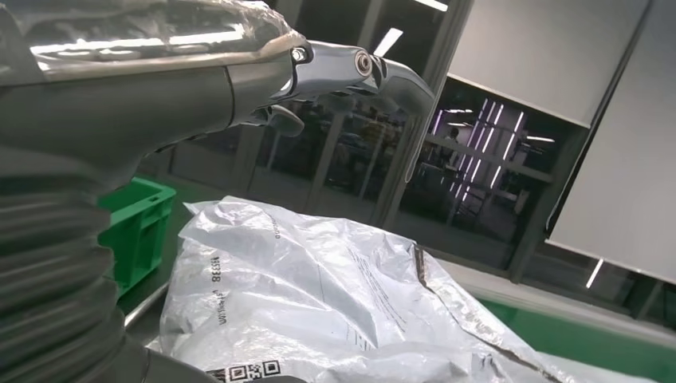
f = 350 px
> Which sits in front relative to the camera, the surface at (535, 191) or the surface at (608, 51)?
surface at (608, 51)
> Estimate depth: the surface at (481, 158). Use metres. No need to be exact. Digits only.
2.6
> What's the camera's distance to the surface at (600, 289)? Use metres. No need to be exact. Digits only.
2.7
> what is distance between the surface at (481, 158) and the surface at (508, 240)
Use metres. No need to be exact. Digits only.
0.7
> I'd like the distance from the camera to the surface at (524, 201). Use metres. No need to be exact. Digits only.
2.7
